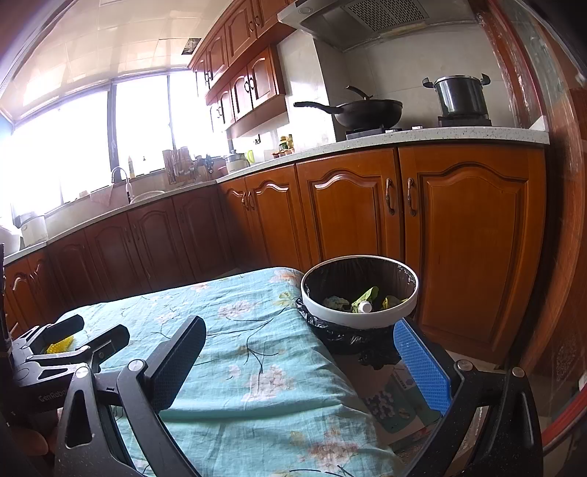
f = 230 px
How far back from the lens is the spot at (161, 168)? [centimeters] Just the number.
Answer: 163.8
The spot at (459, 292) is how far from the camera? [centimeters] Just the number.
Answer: 56.8
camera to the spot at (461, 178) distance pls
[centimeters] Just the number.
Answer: 45.8
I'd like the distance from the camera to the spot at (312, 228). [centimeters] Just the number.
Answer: 97.0
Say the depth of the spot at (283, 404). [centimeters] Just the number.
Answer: 19.7
